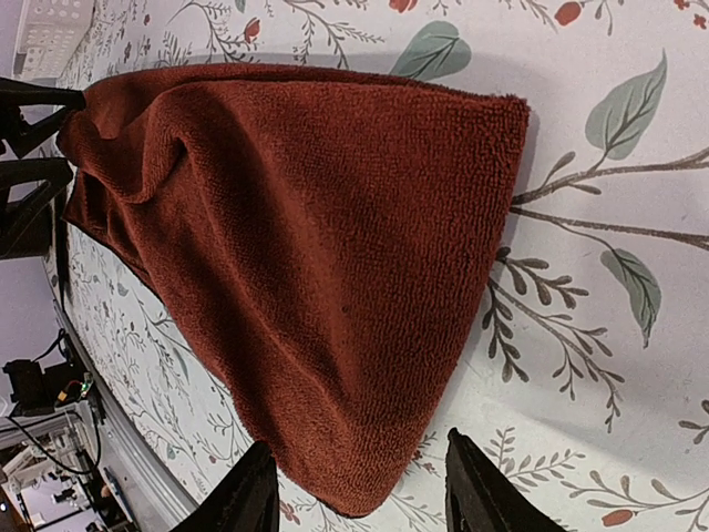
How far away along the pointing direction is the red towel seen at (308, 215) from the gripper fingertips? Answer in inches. I'd say 1.8 inches.
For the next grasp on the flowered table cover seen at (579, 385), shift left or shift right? That's right.
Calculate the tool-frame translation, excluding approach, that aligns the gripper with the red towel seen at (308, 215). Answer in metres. Move the gripper 0.016 metres left and 0.052 metres up.
